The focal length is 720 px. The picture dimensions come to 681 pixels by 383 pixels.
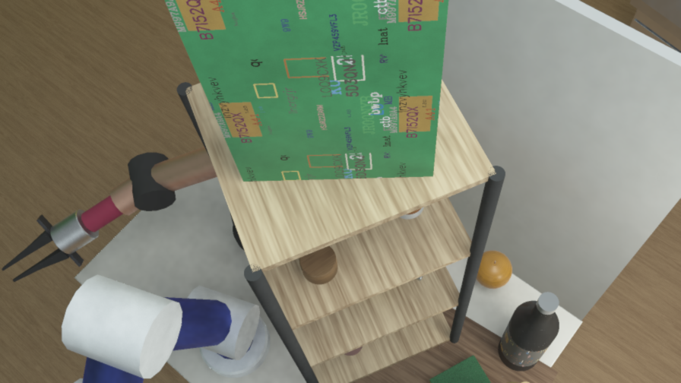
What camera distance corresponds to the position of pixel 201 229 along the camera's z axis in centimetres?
149.1

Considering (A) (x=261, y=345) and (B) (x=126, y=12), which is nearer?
(A) (x=261, y=345)

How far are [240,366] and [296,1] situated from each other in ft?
3.10

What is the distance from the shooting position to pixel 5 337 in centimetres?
224.2

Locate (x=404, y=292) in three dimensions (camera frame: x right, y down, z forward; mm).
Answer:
(104, 164, 1156)

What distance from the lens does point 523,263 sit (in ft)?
6.15

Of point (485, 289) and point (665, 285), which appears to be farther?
point (665, 285)

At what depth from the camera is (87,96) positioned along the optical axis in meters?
2.63

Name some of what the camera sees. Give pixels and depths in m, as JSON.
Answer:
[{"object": "cylinder", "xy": [319, 266], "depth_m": 0.919}, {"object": "bottle", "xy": [530, 333], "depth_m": 1.133}]

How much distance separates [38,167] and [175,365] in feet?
4.67

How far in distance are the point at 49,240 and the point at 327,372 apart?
22.10 inches

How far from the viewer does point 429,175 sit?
74.8cm

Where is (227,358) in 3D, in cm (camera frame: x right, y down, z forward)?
(-20.9, 30.9, 132.6)

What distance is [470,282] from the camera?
3.383 feet

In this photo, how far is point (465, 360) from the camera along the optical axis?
4.268ft

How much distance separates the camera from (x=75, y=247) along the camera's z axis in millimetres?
1302

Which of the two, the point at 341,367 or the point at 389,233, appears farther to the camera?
the point at 341,367

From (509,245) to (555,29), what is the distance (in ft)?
2.74
